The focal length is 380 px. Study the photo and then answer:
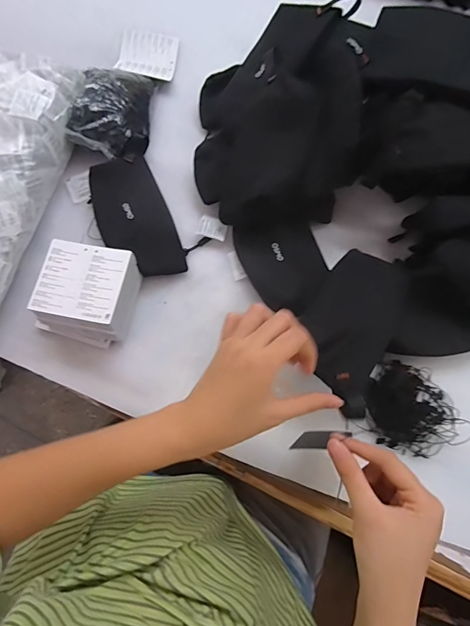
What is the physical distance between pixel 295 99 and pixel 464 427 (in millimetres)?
419

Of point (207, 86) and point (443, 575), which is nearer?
point (443, 575)

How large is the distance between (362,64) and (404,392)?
38.1cm

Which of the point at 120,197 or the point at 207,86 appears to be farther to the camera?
the point at 207,86

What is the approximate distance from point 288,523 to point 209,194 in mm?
433

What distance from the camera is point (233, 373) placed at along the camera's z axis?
11.71 inches

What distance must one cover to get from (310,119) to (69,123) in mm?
319

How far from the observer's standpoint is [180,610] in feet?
1.04

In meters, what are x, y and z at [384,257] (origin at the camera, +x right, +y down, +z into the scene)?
(0.197, -0.074, 0.511)

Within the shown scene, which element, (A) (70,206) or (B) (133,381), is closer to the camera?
(B) (133,381)

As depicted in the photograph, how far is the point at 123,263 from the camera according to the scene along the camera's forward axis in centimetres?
43.4

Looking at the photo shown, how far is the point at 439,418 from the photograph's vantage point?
1.412ft

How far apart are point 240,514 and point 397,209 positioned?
1.425 feet

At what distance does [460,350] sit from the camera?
45.4 cm

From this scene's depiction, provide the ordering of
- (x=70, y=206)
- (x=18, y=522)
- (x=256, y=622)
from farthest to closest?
(x=70, y=206) → (x=256, y=622) → (x=18, y=522)

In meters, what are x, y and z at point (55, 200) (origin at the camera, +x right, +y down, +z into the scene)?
(-0.257, -0.161, 0.535)

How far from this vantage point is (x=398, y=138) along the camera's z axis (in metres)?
0.42

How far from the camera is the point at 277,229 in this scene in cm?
50.6

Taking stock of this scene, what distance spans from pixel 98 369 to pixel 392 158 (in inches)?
16.67

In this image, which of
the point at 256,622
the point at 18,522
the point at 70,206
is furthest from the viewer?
the point at 70,206

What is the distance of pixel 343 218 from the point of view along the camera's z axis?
526 mm

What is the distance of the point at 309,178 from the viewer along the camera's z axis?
1.497 feet

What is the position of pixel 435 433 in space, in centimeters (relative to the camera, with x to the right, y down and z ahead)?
(22.0, 13.2, 42.9)
